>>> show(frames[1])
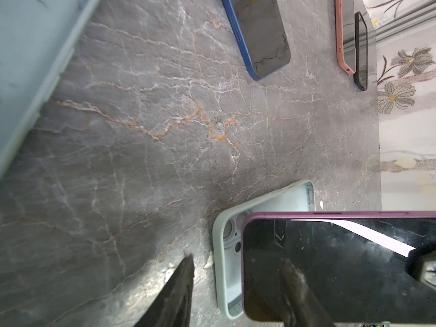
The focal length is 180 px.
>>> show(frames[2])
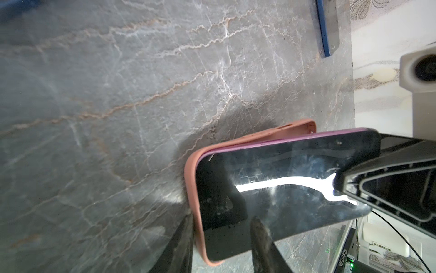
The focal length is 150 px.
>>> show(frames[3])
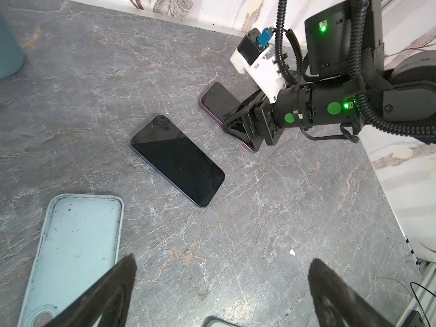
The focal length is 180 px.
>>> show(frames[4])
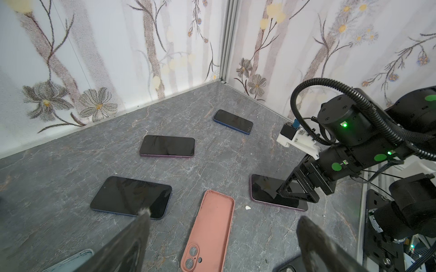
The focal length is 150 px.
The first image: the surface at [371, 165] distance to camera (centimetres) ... 43
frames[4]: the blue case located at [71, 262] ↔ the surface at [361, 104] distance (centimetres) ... 49
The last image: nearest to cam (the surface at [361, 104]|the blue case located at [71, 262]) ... surface at [361, 104]
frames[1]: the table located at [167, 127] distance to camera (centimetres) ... 12
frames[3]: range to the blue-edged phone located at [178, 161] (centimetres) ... 29
